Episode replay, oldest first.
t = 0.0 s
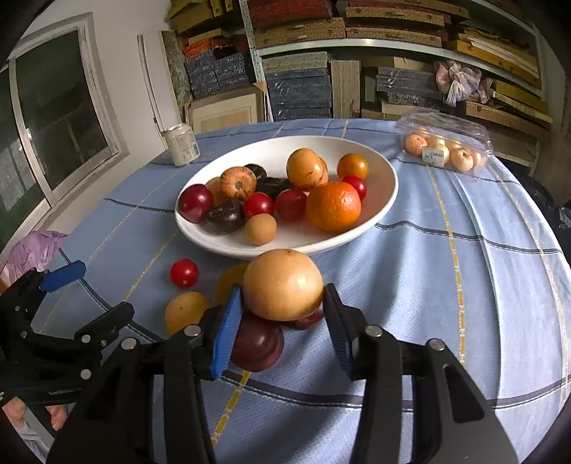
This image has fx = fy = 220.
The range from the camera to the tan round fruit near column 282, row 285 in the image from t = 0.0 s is 10.4 cm.
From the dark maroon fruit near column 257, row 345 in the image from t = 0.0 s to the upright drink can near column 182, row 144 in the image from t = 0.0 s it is 43.5 cm.
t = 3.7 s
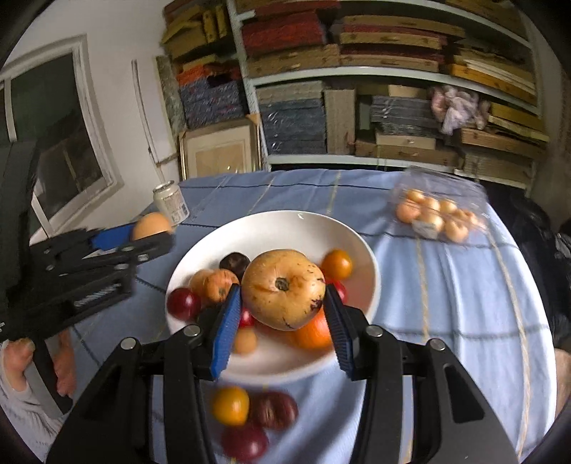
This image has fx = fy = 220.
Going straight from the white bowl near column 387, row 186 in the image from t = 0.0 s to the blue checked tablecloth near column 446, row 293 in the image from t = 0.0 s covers 12.1 cm.
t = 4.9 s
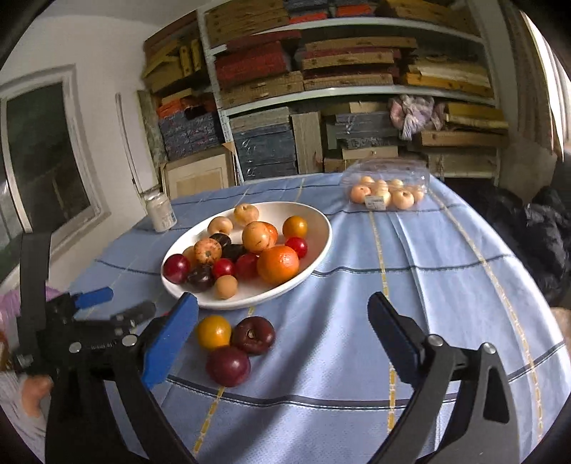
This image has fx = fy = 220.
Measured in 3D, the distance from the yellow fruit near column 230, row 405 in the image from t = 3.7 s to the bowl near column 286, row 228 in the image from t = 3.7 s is 25.5 cm.
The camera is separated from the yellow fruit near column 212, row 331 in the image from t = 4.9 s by 18.4 cm.
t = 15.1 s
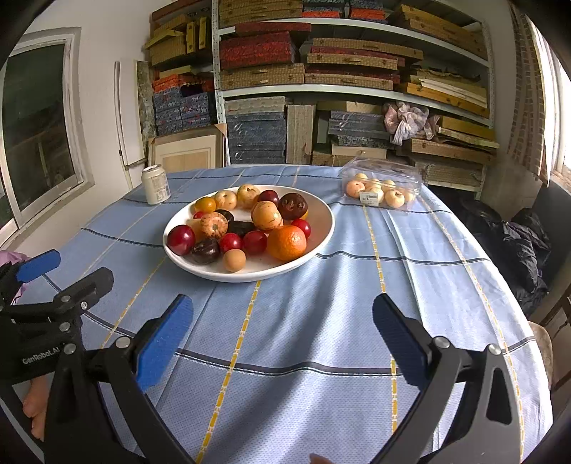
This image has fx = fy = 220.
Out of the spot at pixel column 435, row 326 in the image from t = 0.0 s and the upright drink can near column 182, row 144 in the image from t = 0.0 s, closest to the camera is the spot at pixel column 435, row 326 in the image from t = 0.0 s.
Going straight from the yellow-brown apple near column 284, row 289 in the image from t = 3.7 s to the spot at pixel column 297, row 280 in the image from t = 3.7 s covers 0.8 cm.
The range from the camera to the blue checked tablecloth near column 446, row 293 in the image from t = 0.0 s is 13.6 cm.
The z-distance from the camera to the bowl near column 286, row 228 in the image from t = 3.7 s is 33.7 cm.
